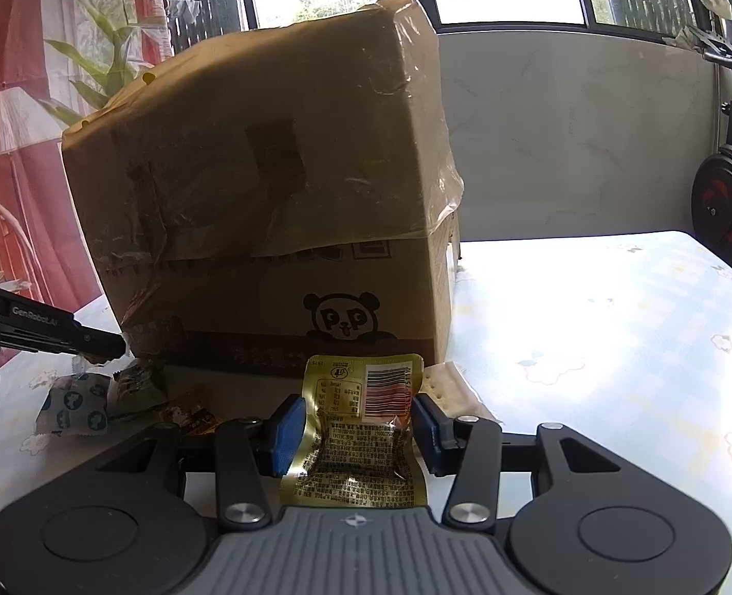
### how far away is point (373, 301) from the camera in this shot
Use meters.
0.210 m

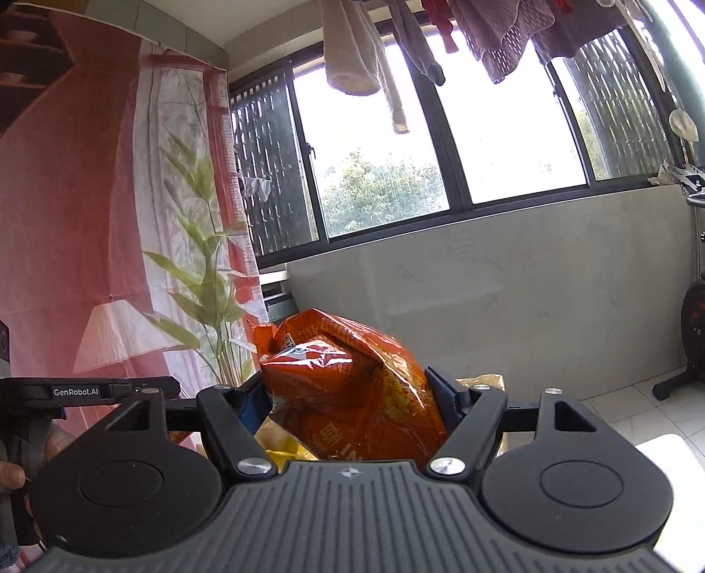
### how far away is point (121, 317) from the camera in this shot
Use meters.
0.547 m

